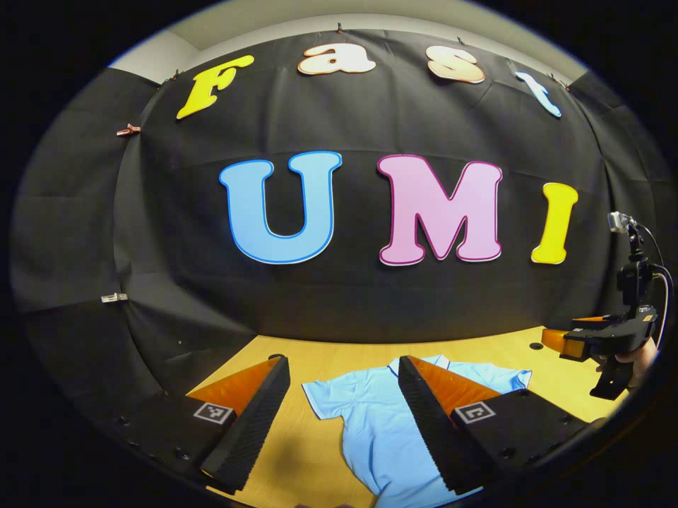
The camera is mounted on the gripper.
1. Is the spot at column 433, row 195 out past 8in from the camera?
Yes
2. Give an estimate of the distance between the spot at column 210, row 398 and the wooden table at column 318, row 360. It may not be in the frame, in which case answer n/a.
22.6in
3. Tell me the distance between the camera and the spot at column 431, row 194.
20.0in
